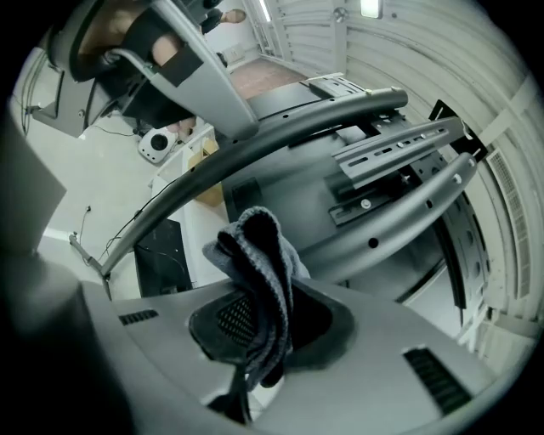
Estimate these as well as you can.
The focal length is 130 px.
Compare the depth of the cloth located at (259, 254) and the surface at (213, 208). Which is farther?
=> the surface at (213, 208)
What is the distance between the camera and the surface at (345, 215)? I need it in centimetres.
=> 20.1 centimetres
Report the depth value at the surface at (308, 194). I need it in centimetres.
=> 22.7 centimetres
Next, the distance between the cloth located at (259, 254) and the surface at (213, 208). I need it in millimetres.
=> 923 millimetres
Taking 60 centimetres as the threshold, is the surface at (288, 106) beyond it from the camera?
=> no
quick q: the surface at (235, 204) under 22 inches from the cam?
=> yes
